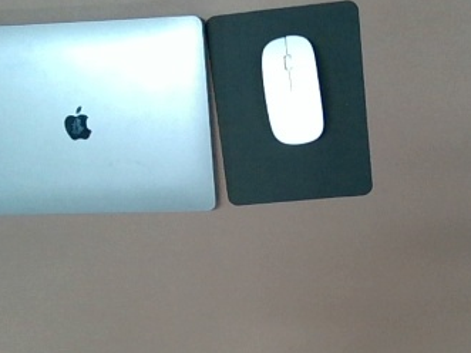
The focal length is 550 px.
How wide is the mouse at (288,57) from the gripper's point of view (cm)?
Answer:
5.8 cm
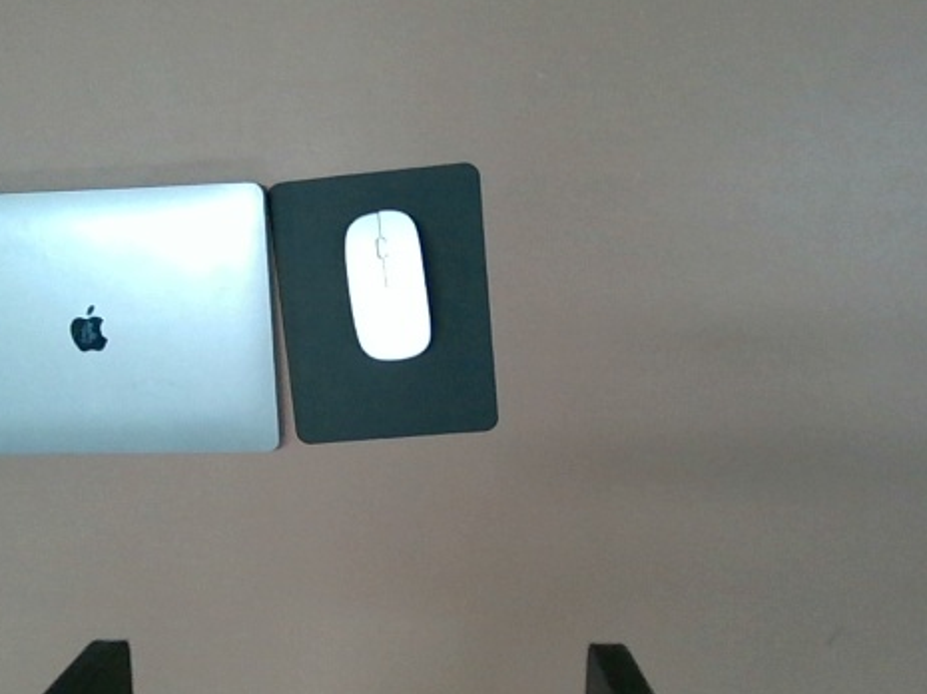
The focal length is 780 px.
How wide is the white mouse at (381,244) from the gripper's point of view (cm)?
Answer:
6.0 cm
